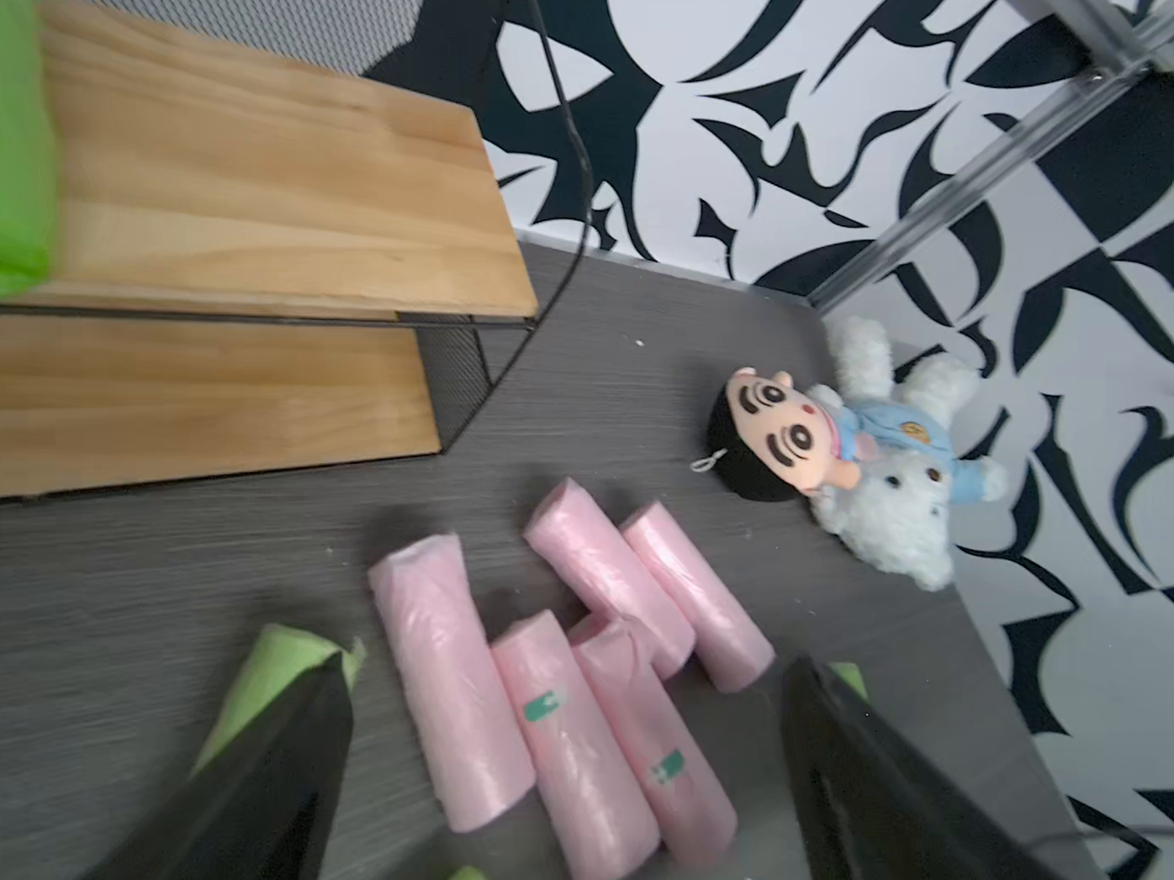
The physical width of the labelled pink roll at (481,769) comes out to 50 mm.
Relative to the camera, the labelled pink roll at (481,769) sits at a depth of 296 mm.
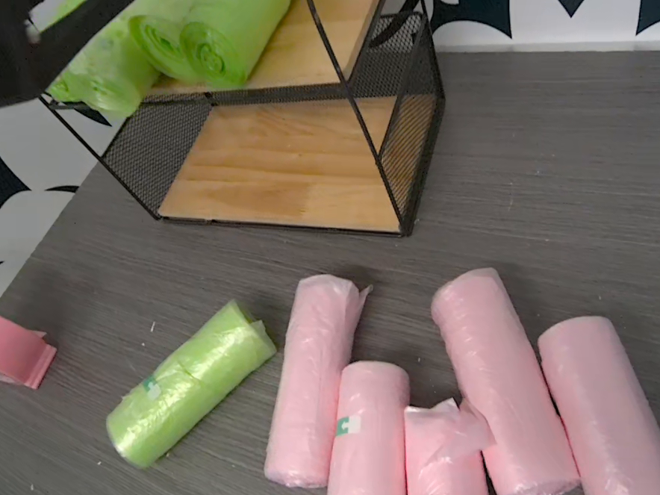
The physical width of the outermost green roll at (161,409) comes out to 51 mm.
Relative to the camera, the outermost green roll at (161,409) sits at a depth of 384 mm.
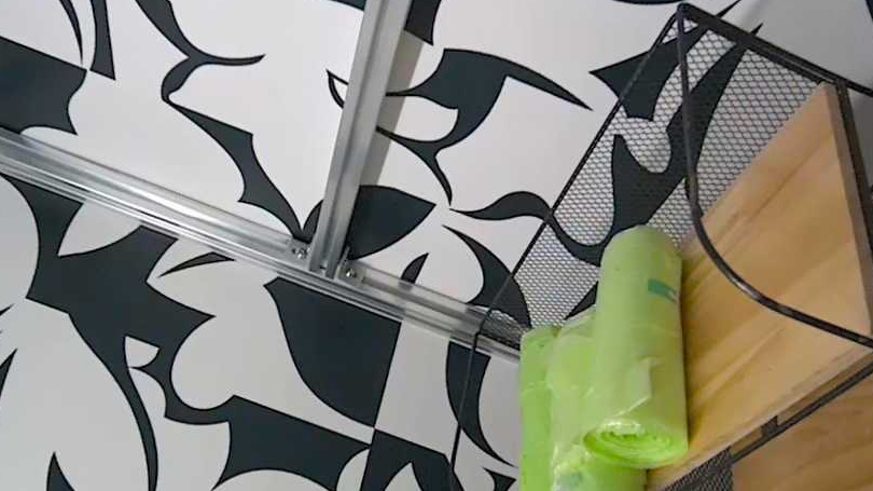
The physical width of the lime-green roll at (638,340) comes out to 48 mm.
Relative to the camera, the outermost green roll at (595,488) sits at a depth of 403 mm.
